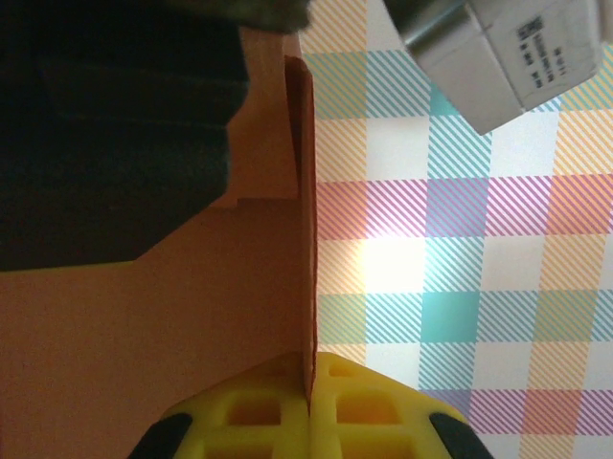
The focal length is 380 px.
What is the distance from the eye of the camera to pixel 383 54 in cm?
50.5

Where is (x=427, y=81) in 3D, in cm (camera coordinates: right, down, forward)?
(17.2, -20.4, 51.2)

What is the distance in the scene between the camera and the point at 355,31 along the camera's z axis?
0.500 meters

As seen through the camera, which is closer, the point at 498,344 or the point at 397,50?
the point at 397,50

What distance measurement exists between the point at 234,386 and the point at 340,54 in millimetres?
516

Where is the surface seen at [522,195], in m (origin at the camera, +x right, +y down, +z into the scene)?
(0.320, -0.051, 0.543)

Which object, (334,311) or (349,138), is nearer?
(349,138)

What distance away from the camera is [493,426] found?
63.4cm

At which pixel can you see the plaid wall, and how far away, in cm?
(460, 288), 57.8 cm

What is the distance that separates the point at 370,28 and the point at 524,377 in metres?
0.589

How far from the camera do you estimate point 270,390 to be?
0.235 ft

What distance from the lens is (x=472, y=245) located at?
1.843 ft

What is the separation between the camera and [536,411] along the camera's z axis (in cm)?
62.3

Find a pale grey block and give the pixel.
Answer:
(509, 57)

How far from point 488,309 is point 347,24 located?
0.468m

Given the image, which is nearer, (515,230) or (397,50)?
(397,50)

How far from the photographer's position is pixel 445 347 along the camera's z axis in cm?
60.2

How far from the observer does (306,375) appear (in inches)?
2.87

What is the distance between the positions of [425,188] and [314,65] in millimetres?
234
